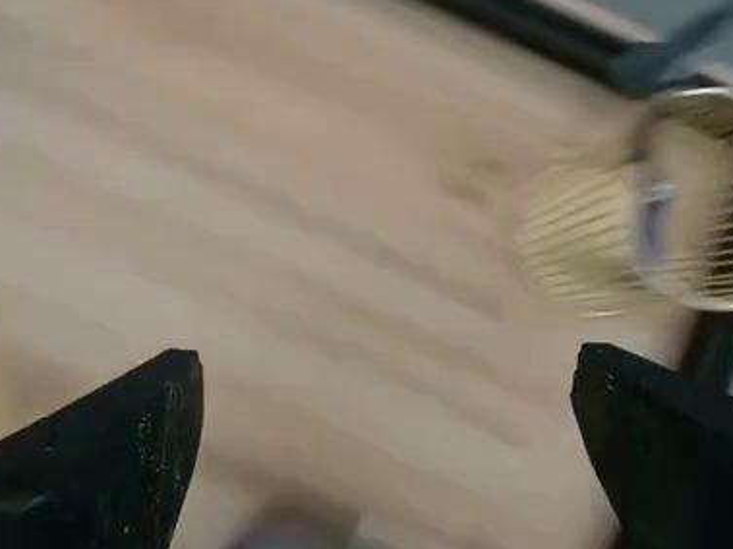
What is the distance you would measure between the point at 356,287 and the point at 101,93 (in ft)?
0.54

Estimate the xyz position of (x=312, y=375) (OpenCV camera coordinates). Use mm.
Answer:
(-27, 49, 309)

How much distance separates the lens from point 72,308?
30.0 cm

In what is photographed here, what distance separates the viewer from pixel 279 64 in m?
0.33

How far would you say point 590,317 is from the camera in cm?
32.6

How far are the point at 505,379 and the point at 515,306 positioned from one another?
3.7 centimetres

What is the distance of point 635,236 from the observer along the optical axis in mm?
327

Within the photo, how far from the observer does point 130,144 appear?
31.3cm

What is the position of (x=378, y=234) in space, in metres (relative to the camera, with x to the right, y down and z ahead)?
(0.005, -0.020, 0.321)

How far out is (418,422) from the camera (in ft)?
1.02

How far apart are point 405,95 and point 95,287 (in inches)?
7.33

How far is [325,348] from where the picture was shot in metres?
0.31

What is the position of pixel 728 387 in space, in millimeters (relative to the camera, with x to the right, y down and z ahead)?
(176, 55, 316)

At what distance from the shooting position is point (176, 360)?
3.78 inches

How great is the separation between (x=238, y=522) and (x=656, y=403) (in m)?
0.25

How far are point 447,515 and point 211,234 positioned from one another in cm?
17.9

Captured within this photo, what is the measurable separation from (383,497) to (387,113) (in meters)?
0.19

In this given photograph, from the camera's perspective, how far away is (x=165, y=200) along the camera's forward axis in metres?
0.31
